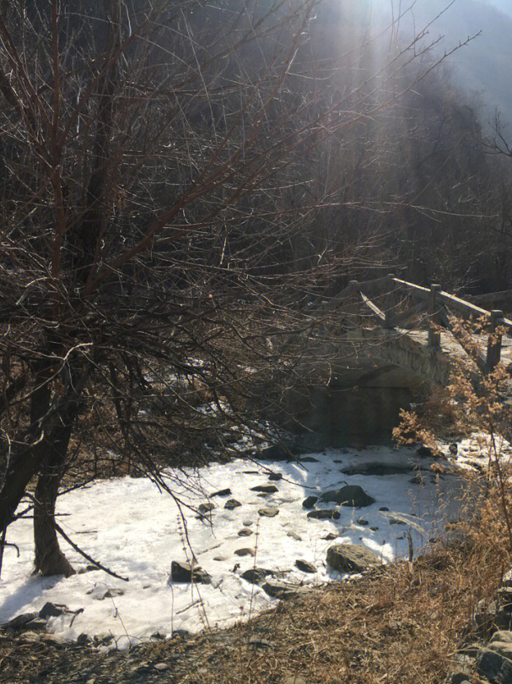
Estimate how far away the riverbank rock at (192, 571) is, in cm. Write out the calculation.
Opposite edges: (170, 573), (210, 575)
Real size ≈ 39.2 cm
Size in the image = √((210 - 170)² + (575 - 573)²) = 40 px
Focal length ≈ 700 px
Distance from the camera = focal length × real size / size in the image = 700 × 39.2 / 40 = 686.0 cm
